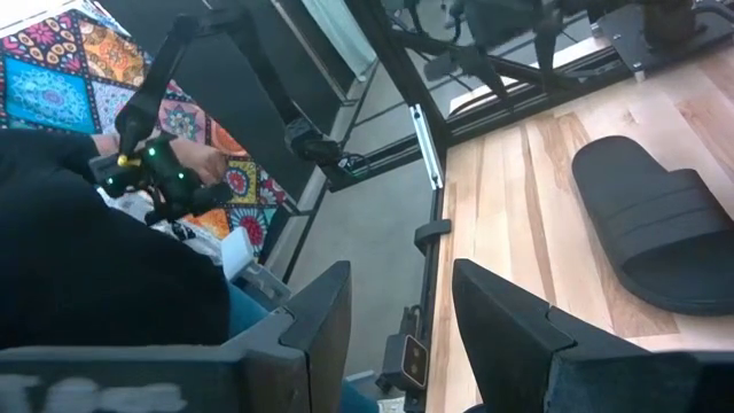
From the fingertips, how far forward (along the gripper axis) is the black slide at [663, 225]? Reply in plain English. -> Along the tool axis, the black slide at [663, 225] sits beyond the tool tip by 20.2 centimetres.
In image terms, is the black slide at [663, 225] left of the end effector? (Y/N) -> N
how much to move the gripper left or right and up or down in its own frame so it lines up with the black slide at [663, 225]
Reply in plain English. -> To center the black slide at [663, 225] on the tool axis, the gripper moves 24.7 centimetres to the right and 7.1 centimetres down.
